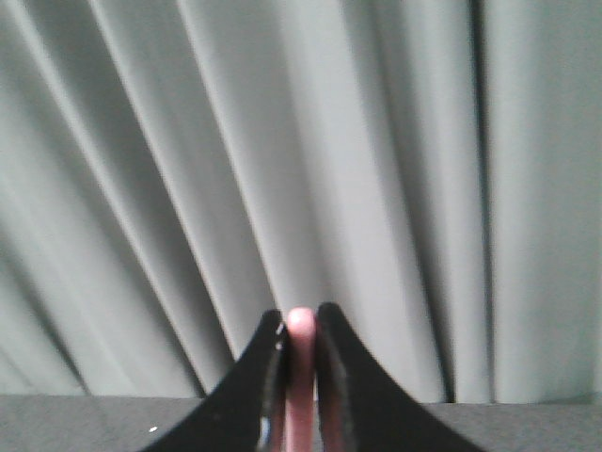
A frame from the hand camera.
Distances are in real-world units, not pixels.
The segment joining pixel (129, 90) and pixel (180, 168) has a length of 3.7 inches.
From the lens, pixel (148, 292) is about 25.0 inches away.
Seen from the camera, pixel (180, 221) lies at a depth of 23.3 inches.
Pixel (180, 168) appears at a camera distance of 20.5 inches.
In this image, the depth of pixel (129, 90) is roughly 18.9 inches.
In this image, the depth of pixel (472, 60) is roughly 16.1 inches.
